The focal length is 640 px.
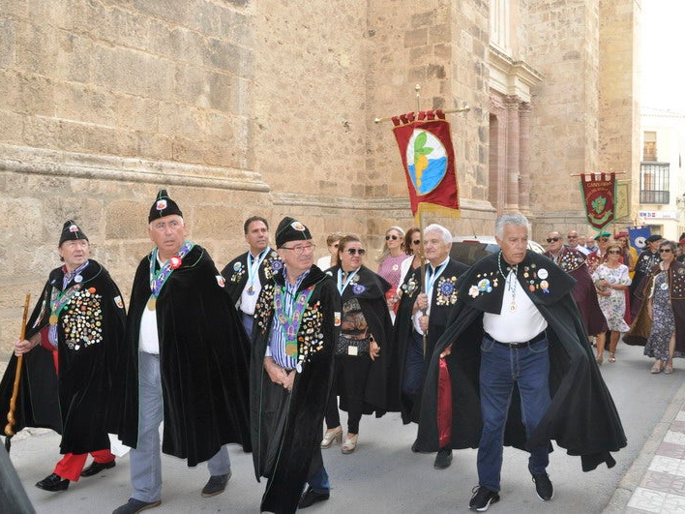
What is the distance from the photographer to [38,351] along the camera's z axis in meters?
4.59

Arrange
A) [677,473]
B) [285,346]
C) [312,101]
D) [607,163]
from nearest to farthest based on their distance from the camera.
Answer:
[285,346]
[677,473]
[312,101]
[607,163]

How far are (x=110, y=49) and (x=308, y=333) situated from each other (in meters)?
4.03

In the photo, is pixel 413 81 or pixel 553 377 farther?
pixel 413 81

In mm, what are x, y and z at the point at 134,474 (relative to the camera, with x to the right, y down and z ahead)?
(-1231, 1291, 3837)

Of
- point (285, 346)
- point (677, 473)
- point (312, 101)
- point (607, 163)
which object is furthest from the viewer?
point (607, 163)

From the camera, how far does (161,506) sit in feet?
13.0

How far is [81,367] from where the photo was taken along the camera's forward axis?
4.29 meters

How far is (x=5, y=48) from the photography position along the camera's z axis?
5.45 meters

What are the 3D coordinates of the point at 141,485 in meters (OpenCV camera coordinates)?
(-1.19, 1.36, 3.84)

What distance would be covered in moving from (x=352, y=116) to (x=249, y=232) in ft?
25.8

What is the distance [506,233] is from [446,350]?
86 cm

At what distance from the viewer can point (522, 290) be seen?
3964 mm

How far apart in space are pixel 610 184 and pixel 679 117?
1903 inches

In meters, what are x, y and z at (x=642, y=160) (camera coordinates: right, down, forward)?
(25.00, -8.05, 53.19)

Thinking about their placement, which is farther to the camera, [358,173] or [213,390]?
[358,173]

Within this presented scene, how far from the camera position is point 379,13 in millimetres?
13006

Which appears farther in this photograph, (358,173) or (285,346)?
(358,173)

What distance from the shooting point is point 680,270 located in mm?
8139

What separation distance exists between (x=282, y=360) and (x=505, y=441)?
1.67 metres

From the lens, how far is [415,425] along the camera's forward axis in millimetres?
5780

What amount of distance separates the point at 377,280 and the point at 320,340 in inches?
65.9

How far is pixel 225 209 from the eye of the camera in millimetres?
7130
